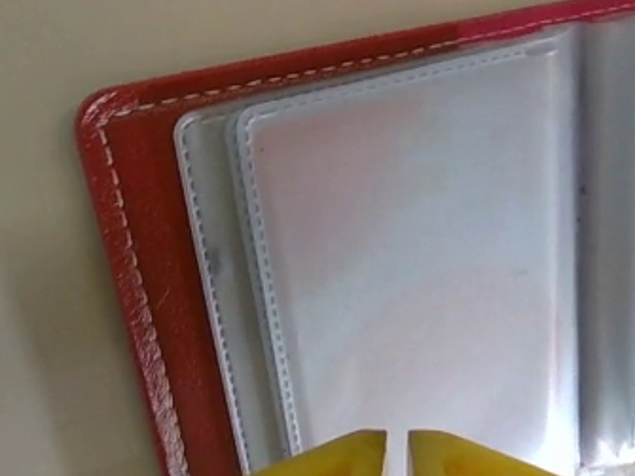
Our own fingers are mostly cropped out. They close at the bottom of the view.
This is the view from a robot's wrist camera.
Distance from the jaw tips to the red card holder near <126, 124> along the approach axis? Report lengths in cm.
2.2 centimetres
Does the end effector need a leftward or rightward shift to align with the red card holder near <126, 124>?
Left
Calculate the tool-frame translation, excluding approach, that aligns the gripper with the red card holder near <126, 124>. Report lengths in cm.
3.6 centimetres left; 3.8 centimetres up
